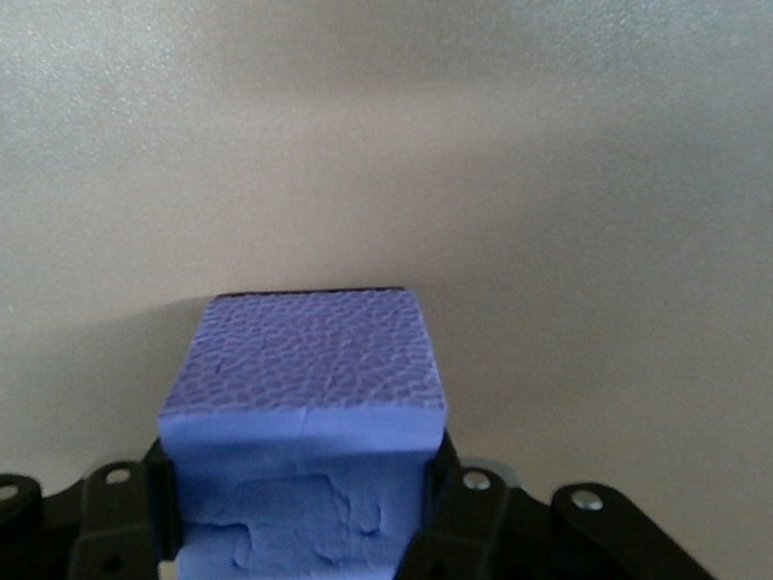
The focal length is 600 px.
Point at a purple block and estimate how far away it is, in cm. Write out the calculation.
Position in the image: (304, 411)
Edges: (161, 435), (442, 435)
Size in pixels = 442 - 161 = 281 px
Physical size ≈ 5.7 cm
Depth = focal length · physical size / size in pixels = 600 · 5.7 / 281 = 12.2 cm
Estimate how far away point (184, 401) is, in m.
0.123
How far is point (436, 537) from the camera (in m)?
0.092
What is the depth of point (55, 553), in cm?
10.4
